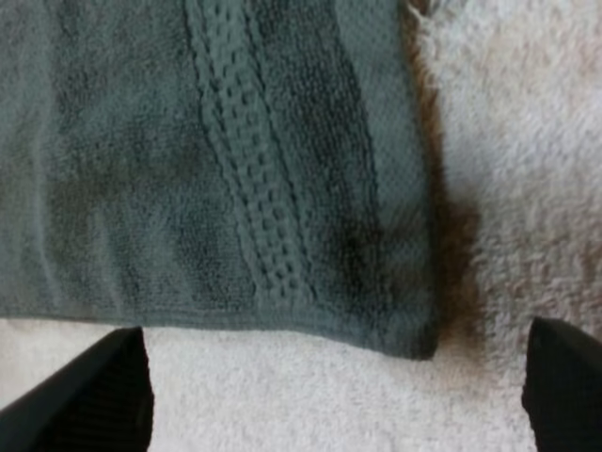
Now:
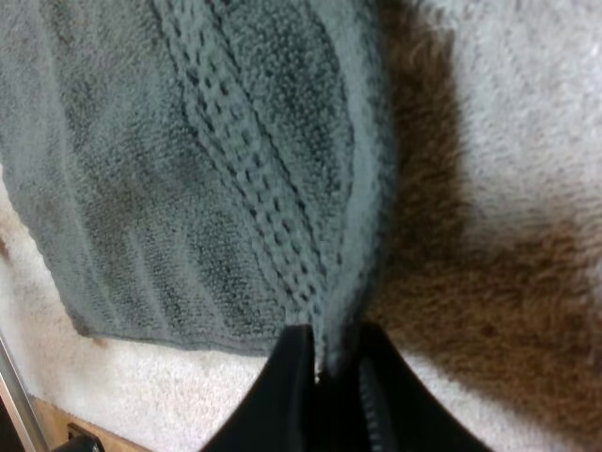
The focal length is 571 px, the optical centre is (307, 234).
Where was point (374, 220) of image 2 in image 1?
[364, 214]
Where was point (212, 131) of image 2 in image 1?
[223, 131]
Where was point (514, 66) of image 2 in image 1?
[476, 119]
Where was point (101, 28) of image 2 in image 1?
[117, 31]
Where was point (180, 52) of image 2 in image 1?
[206, 64]
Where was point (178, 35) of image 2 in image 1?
[207, 51]
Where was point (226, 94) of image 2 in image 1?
[245, 103]
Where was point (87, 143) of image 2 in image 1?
[76, 127]
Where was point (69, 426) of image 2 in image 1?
out of view
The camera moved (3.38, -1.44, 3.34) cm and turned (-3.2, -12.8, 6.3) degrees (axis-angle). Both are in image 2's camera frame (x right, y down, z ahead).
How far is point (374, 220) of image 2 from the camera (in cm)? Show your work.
In image 1: (364, 214)
Lens distortion: small
Corrected for the turn = (364, 214) rotated by (3.2, 12.8, -6.3) degrees = (494, 166)
Disparity in x = 494 - 374 = 120 px
Pixels from centre = 494 - 307 = 187 px
Depth = (focal length * move right - pixels from centre * move ahead) / disparity = (571 * 3.38 - 187 * 3.34) / 120 = (1929.98 - 624.58) / 120 = 1305.4 / 120 = 10.9 cm
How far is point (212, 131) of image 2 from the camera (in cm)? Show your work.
In image 1: (223, 131)
Lens distortion: small
Corrected for the turn = (223, 131) rotated by (3.2, 12.8, -6.3) degrees = (338, 102)
Disparity in x = 338 - 212 = 126 px
Pixels from centre = 338 - 307 = 31 px
Depth = (focal length * move right - pixels from centre * move ahead) / disparity = (571 * 3.38 - 31 * 3.34) / 126 = (1929.98 - 103.54) / 126 = 1826.44 / 126 = 14.5 cm
